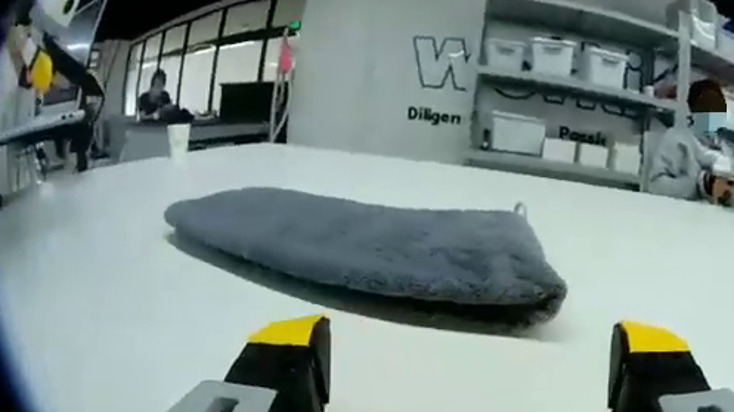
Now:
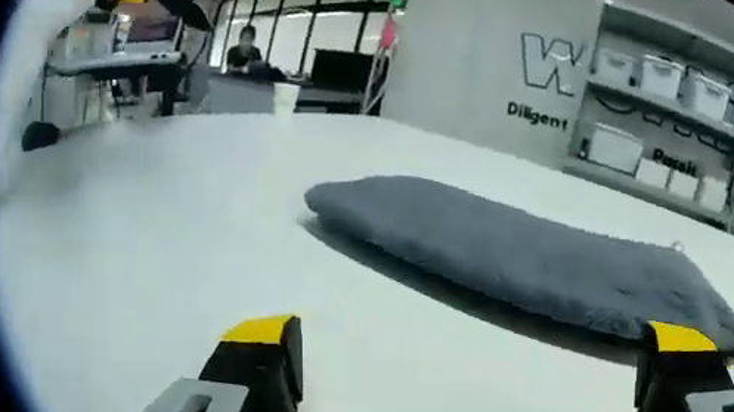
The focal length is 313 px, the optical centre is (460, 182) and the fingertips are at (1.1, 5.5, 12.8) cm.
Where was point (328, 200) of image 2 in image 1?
[182, 216]
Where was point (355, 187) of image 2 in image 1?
[204, 202]
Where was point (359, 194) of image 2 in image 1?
[206, 207]
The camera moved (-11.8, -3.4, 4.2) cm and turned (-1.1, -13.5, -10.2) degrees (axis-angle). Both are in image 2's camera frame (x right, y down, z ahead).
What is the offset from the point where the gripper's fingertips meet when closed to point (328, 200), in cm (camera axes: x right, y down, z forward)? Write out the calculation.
Same point in image 1: (182, 216)
Lens distortion: too large to triangulate
Estimated depth ≈ 23.6 cm
Right of the camera ≈ -10.6 cm
Down from the camera ≈ 1.4 cm
From the fingertips = (right, down, depth) - fingertips = (-10.6, 1.4, 23.6) - (1.1, 5.5, 12.8) = (-11.7, -4.1, 10.8) cm
Would closing now pinch that exact spot? no
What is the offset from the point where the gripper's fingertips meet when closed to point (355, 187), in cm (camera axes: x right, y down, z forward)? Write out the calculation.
Same point in image 1: (204, 202)
Lens distortion: too large to triangulate
Estimated depth ≈ 27.2 cm
Right of the camera ≈ -9.5 cm
Down from the camera ≈ 0.5 cm
From the fingertips = (right, down, depth) - fingertips = (-9.5, 0.5, 27.2) - (1.1, 5.5, 12.8) = (-10.6, -5.0, 14.4) cm
Would closing now pinch that exact spot? no
